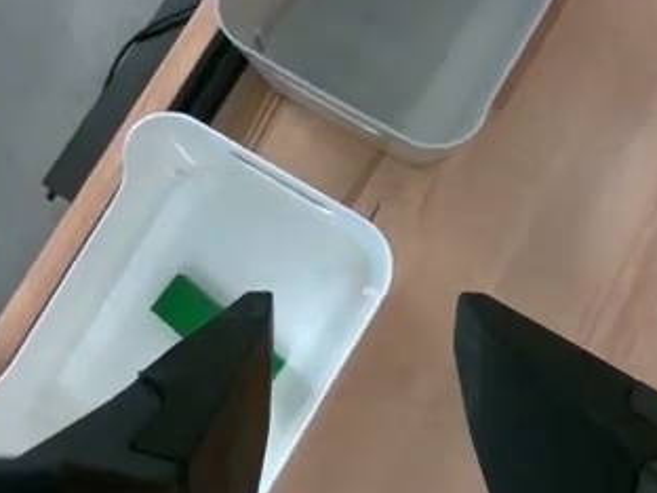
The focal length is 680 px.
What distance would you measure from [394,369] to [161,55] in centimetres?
52.9

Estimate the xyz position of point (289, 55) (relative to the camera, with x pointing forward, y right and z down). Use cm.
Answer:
(38.3, -2.2, -10.9)

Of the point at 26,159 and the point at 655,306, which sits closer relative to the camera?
the point at 655,306

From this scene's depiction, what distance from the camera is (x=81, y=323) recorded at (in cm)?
36.4

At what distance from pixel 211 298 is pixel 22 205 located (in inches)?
39.53

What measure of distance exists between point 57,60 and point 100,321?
40.82 inches

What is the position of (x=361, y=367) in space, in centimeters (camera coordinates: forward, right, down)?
(36.5, 1.7, 6.3)

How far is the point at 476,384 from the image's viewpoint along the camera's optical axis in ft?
0.321

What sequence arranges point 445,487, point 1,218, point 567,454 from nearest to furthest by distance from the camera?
point 567,454 < point 445,487 < point 1,218

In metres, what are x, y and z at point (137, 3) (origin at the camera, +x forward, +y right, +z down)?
(1.254, -0.360, -0.459)

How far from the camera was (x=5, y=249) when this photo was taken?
1.235 m

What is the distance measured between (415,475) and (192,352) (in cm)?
30.1

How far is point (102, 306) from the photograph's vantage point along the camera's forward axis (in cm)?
37.7

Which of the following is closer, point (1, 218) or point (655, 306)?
point (655, 306)

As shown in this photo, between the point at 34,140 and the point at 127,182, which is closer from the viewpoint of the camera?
the point at 127,182

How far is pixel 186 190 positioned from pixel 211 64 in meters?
0.072

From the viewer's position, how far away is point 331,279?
37.1 centimetres

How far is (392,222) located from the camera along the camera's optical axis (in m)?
0.373

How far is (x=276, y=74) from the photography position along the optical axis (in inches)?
12.89

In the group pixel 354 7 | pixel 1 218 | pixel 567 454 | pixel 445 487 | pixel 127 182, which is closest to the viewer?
pixel 567 454

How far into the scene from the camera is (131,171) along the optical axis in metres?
0.325

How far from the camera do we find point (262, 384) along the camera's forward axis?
8.6cm

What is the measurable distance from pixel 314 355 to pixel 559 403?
296 mm
